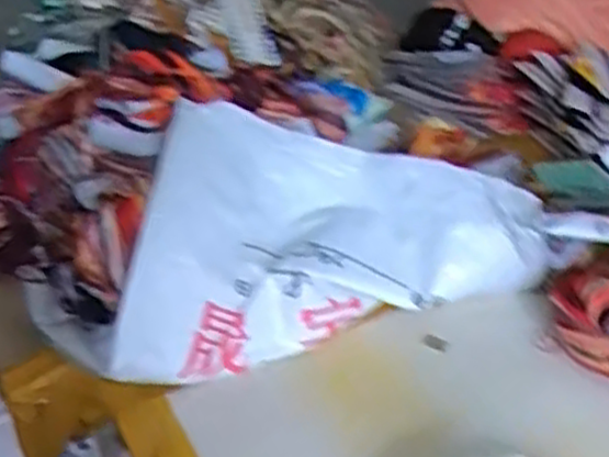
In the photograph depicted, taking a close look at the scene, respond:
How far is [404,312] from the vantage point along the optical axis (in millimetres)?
995

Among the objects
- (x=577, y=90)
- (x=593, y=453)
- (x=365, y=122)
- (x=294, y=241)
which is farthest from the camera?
(x=365, y=122)

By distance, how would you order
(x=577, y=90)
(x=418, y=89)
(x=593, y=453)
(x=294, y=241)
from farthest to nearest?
1. (x=418, y=89)
2. (x=577, y=90)
3. (x=294, y=241)
4. (x=593, y=453)

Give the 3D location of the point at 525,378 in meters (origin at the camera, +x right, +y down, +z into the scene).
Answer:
(0.248, 0.168, 0.951)

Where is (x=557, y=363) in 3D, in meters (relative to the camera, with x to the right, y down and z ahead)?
(0.282, 0.150, 0.942)

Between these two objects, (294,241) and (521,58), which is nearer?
(294,241)

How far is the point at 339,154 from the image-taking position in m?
1.059

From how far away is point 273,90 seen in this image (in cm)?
130.3

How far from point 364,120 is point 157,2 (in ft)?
1.427

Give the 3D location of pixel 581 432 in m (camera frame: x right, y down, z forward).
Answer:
(0.297, 0.219, 0.911)

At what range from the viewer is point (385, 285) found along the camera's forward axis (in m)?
0.992

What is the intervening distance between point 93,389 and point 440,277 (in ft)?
1.378

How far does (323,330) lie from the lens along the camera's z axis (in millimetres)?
964

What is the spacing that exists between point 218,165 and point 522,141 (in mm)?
595

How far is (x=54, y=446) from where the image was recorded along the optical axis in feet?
3.215

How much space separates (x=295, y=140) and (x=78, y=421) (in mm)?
426

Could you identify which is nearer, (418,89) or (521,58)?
(521,58)

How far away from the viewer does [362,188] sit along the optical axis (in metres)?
1.036

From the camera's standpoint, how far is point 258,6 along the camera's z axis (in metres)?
1.450

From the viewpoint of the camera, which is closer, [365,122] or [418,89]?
[365,122]

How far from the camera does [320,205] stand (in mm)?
1025

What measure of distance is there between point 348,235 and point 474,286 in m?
0.161

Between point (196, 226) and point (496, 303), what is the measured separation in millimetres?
362
